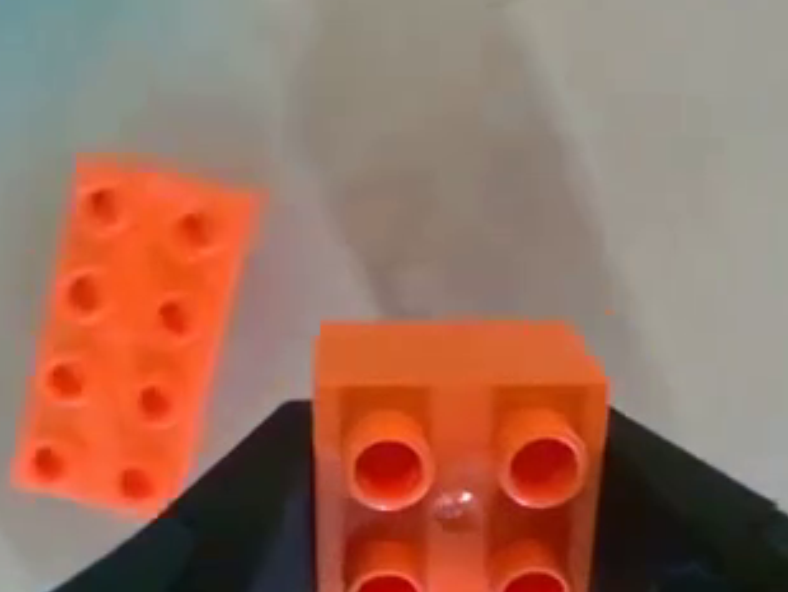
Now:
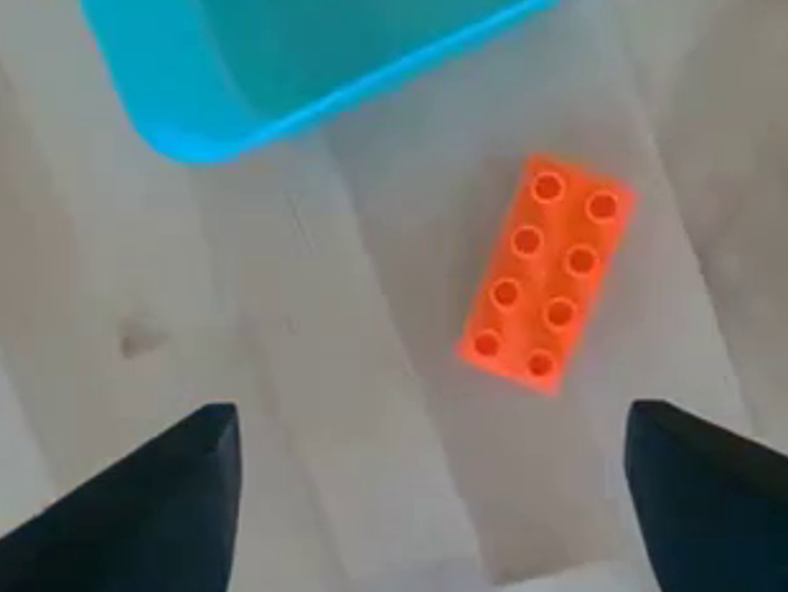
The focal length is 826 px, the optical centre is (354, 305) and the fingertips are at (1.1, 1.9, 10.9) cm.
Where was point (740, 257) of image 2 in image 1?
[433, 271]
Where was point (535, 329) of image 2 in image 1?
[118, 429]
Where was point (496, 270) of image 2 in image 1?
[49, 344]
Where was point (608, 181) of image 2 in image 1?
[206, 186]
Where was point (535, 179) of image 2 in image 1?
[85, 195]
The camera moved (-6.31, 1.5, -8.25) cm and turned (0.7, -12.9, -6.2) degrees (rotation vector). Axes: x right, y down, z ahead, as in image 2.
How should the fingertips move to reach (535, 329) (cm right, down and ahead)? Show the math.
Same point in image 1: (118, 429)
Lens distortion: small
Without the rotation = (118, 429) rotated by (-0.7, 12.9, 6.2) degrees = (298, 419)
Parallax in x = 298 - 535 = -237 px
Pixels from centre = 298 - 354 = -56 px
Depth = (focal length * move right - pixels from centre * move ahead) / parallax = (826 * (-6.31) - (-56) * (-8.25)) / (-237) = (-5212.06 - 462) / (-237) = -5674.06 / (-237) = 23.9 cm
Right of the camera = (x - centre x) * depth / focal length = (535 - 354) * 23.9 / 826 = 5.2 cm
Down from the camera = (y - centre y) * depth / focal length = (329 - 305) * 23.9 / 826 = 0.7 cm
Offset = (right, down, depth) - fingertips = (5.2, 0.7, 23.9) - (1.1, 1.9, 10.9) = (4.1, -1.2, 13.0) cm
Between the fingers? no
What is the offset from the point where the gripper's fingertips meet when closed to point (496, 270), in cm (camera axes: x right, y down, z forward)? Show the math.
Same point in image 1: (49, 344)
Lens distortion: small
Without the rotation = (49, 344) rotated by (-0.7, 12.9, 6.2) degrees = (244, 330)
Parallax in x = 244 - 496 = -252 px
Pixels from centre = 244 - 354 = -110 px
Depth = (focal length * move right - pixels from centre * move ahead) / parallax = (826 * (-6.31) - (-110) * (-8.25)) / (-252) = (-5212.06 - 907.5) / (-252) = -6119.56 / (-252) = 24.3 cm
Right of the camera = (x - centre x) * depth / focal length = (496 - 354) * 24.3 / 826 = 4.2 cm
Down from the camera = (y - centre y) * depth / focal length = (270 - 305) * 24.3 / 826 = -1.0 cm
Offset = (right, down, depth) - fingertips = (4.2, -1.0, 24.3) - (1.1, 1.9, 10.9) = (3.1, -2.9, 13.4) cm
Between the fingers? no
